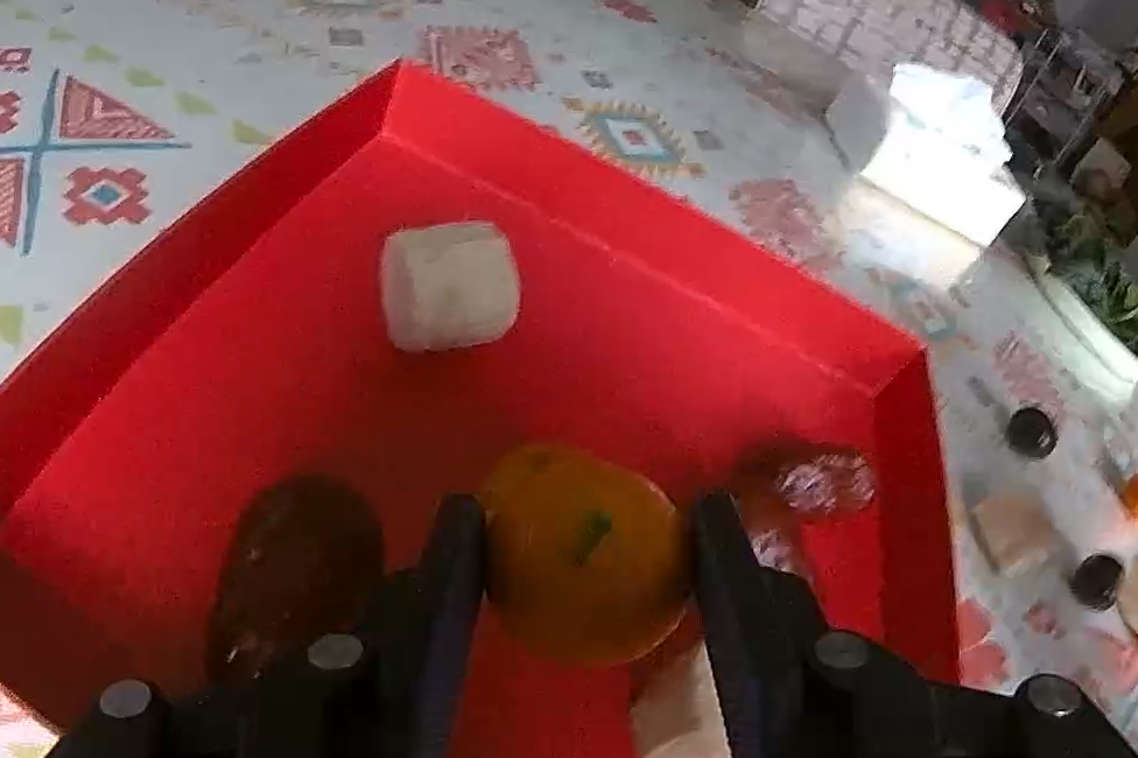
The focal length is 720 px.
- Suppose the left side of the image were blacked out. Would the dark brown fruit at (296, 574) be hidden?
= yes
- If the potted plant at (1118, 306) and the red fruit at (809, 481) were packed in a box in reverse order from how the photo shows them, which side would the red fruit at (809, 481) be on, right or left?
= right
- If a sonar at the camera pinged, whose echo would come back first, the potted plant at (1118, 306) or the dark brown fruit at (296, 574)?
= the dark brown fruit
- To crop away whatever lies beyond the red fruit at (809, 481), on the side opposite the dark brown fruit at (296, 574), which edge of the image would you trim, left or right?
= right
- Plotting raw top-origin pixel (x, y) centers on a standard y-up chart, which point sits nearer the chart's bottom, the potted plant at (1118, 306) or the red fruit at (809, 481)?
= the potted plant
